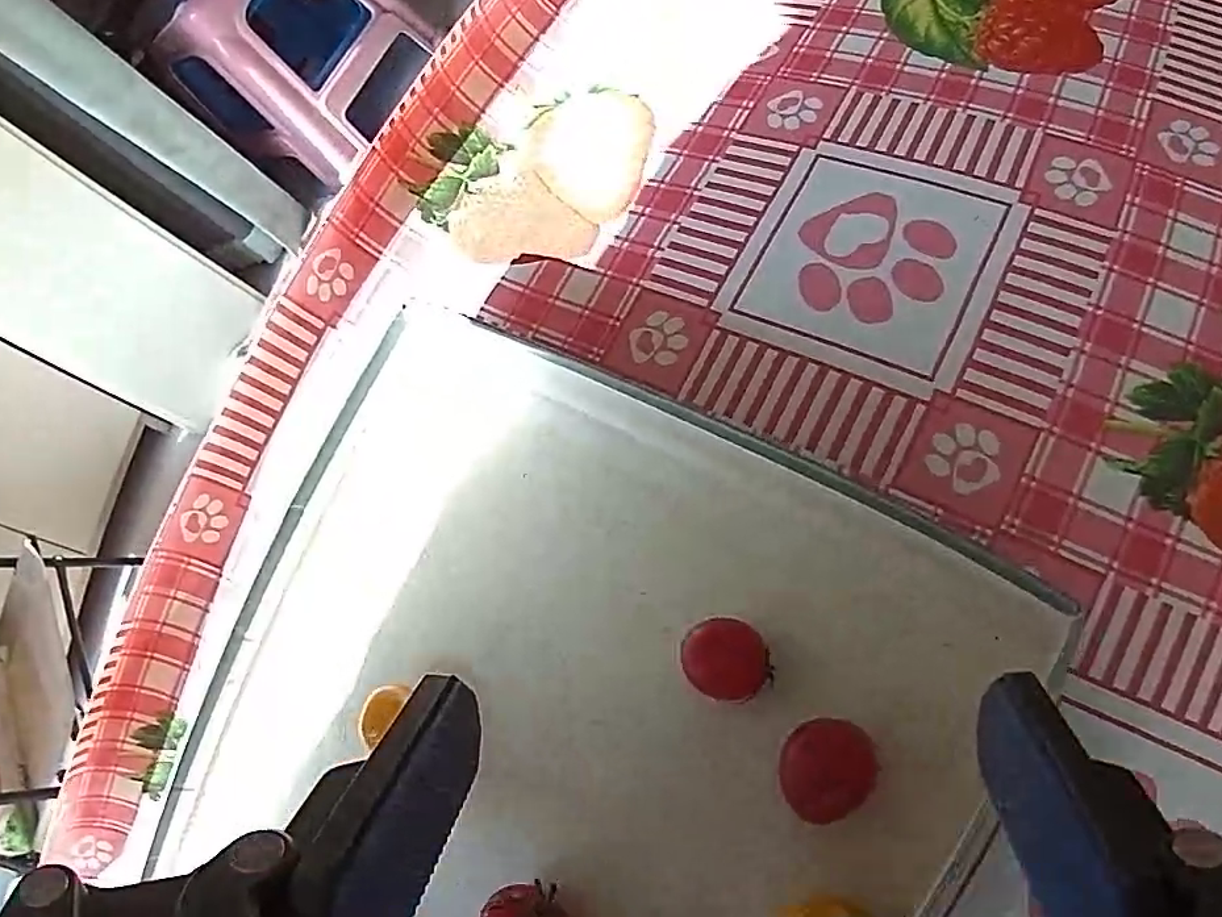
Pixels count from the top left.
To fit around the small round red fruit near <720, 657>, the fingers should spread two centimetres.
From where the picture was taken, the small round red fruit near <720, 657> is about eighteen centimetres away.
